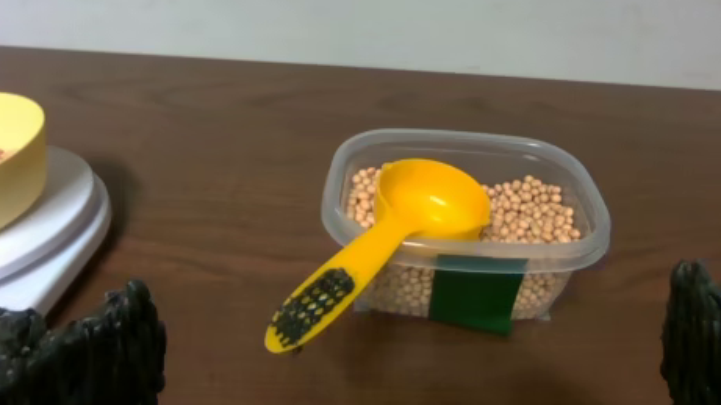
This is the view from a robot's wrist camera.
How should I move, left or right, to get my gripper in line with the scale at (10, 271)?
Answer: Left
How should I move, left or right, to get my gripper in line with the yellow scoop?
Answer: Right
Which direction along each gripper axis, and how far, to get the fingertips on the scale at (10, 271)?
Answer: Left 21.1 cm, down 10.1 cm, forward 14.5 cm
